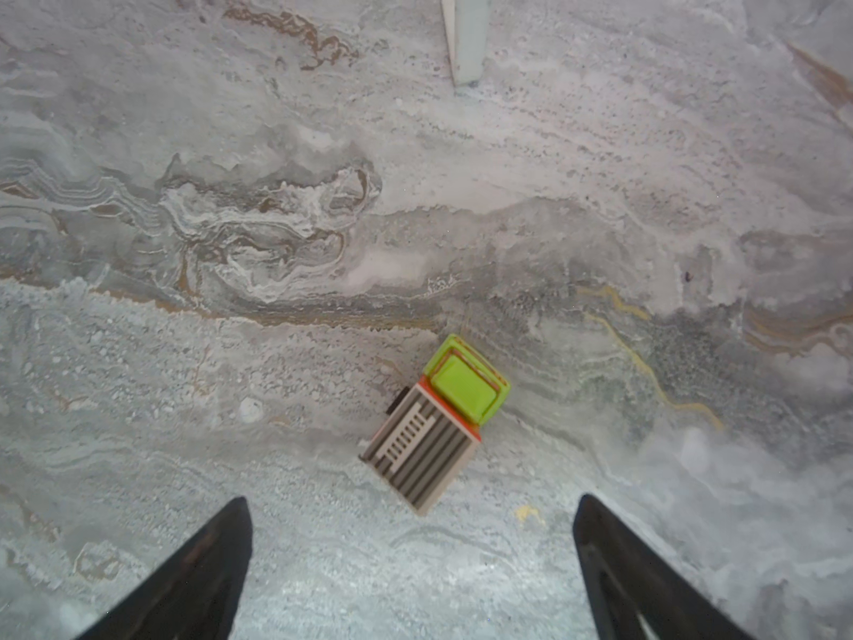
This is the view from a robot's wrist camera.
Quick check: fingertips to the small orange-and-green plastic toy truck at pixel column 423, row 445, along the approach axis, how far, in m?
About 0.021 m

